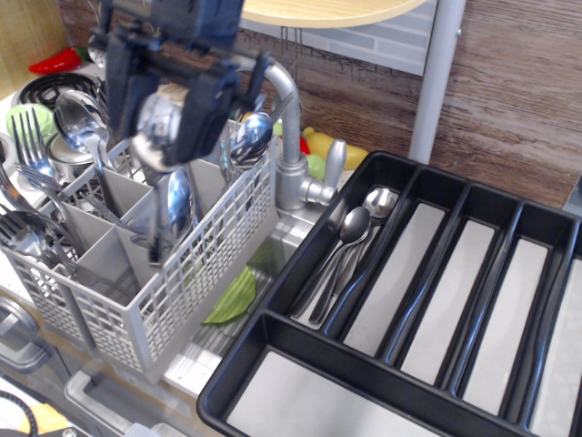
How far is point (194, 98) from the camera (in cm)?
27.2
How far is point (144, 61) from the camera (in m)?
0.287
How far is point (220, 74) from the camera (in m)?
0.272
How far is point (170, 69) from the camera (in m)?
0.283
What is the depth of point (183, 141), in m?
0.283
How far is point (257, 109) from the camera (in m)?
0.279
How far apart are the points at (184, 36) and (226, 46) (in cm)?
2.2
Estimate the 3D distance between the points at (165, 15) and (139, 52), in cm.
2.8
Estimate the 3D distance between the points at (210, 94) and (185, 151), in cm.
3.4
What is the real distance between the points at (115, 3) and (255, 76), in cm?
8.2
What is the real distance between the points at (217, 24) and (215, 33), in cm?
0.5
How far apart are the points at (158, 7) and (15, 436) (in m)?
0.213
